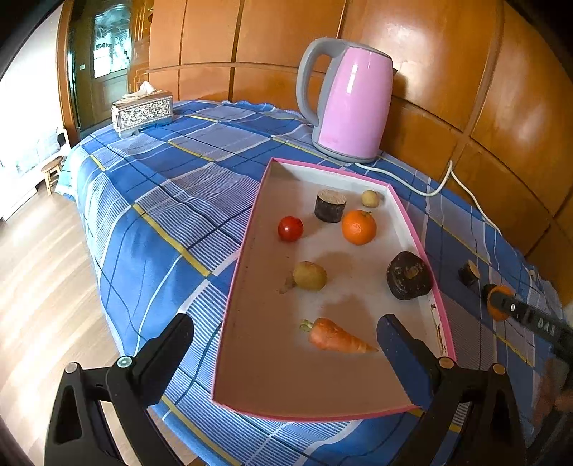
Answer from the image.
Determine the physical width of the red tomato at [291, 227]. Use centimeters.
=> About 2.5 cm across.
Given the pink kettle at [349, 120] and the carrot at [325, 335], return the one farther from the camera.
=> The pink kettle lies farther out.
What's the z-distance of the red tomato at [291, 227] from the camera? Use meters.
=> Roughly 0.210 m from the viewpoint.
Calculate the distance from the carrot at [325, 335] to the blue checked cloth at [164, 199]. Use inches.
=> Looks like 9.5 in.
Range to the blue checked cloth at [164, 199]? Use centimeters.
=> The depth is 24.4 cm.
